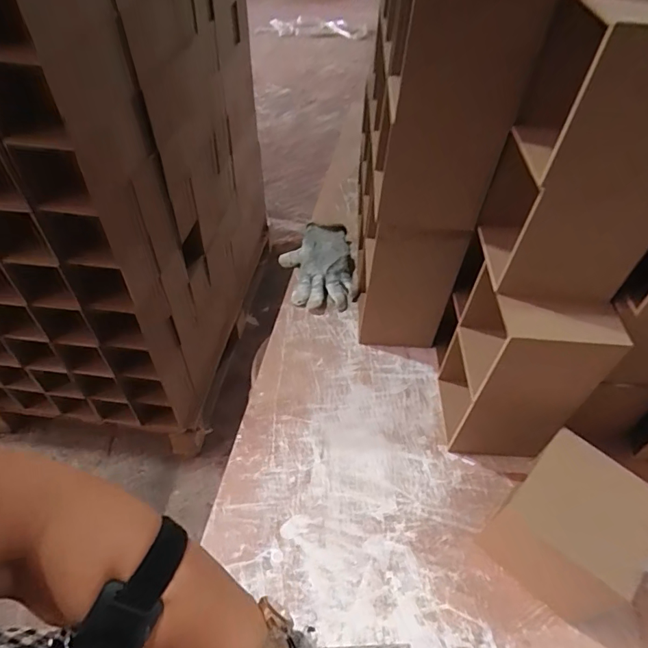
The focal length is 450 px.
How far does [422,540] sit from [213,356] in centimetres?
94.3

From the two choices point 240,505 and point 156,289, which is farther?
point 156,289

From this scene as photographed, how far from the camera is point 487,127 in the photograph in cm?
42.2

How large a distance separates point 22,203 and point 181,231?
1.115 ft

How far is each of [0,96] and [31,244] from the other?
250 mm

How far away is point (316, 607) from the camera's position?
441mm

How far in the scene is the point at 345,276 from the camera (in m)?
0.745

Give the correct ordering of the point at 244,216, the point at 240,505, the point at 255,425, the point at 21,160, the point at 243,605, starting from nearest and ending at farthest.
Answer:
the point at 243,605 < the point at 240,505 < the point at 255,425 < the point at 21,160 < the point at 244,216

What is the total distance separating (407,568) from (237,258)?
1133 millimetres

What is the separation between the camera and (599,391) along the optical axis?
49.8cm

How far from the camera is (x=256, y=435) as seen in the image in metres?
0.563

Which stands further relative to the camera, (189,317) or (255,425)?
(189,317)

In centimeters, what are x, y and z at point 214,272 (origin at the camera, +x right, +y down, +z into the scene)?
(-30.8, -14.6, 128.0)

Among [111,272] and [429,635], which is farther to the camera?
[111,272]

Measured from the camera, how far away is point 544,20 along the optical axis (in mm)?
352

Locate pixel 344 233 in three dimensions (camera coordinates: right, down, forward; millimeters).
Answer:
(36, -161, 804)

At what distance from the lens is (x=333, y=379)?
2.066ft

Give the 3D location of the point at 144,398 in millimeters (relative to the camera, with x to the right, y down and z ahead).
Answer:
(-446, 184, 1125)

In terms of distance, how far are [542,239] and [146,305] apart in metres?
0.796

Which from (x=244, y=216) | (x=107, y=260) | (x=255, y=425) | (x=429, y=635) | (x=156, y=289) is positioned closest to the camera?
(x=429, y=635)

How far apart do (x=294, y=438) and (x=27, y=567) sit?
13.70 inches

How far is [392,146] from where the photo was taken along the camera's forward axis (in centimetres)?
43.9

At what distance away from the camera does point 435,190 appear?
476 millimetres
